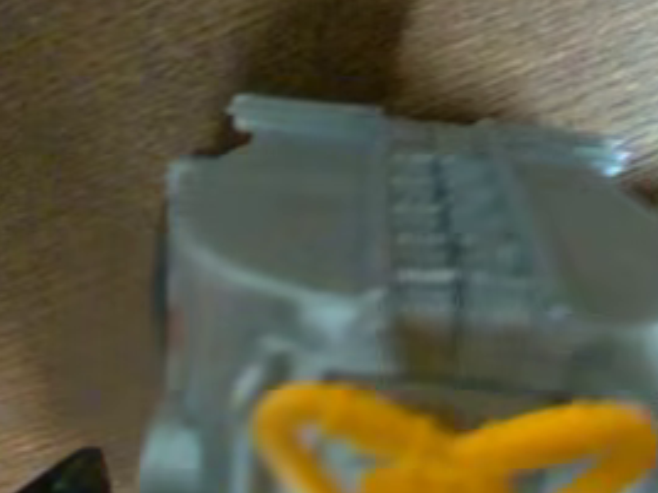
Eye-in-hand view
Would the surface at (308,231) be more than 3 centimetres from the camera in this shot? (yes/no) Yes.
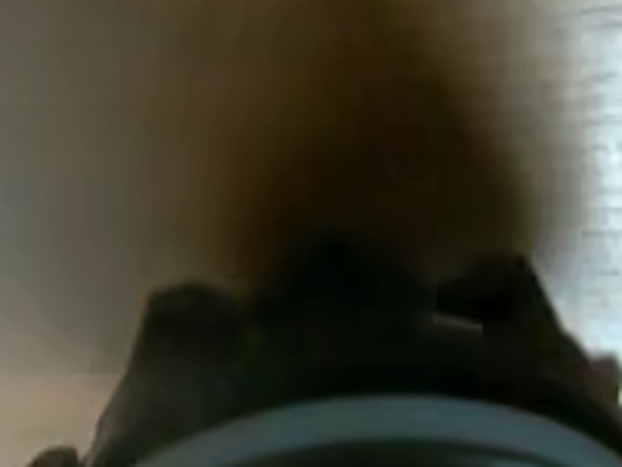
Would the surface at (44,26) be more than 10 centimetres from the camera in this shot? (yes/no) No.
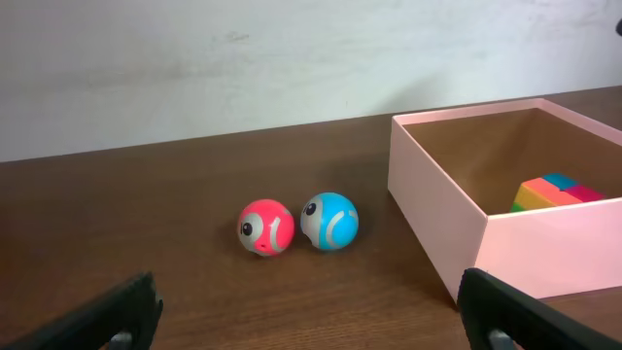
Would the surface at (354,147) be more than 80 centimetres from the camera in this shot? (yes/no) No.
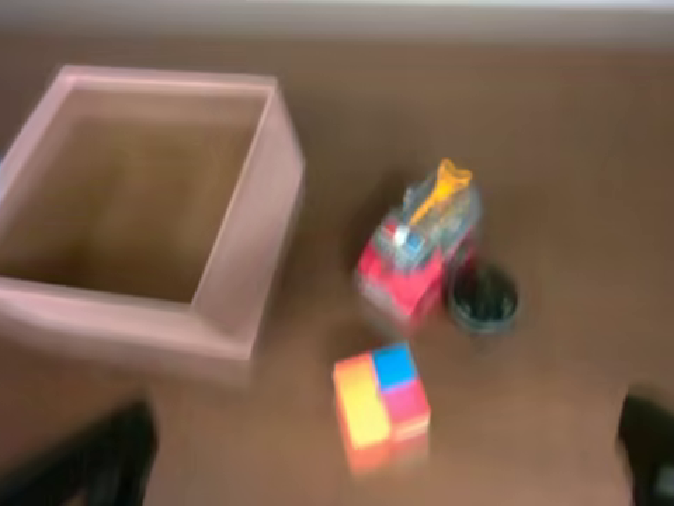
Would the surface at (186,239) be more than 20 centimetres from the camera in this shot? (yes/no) Yes.
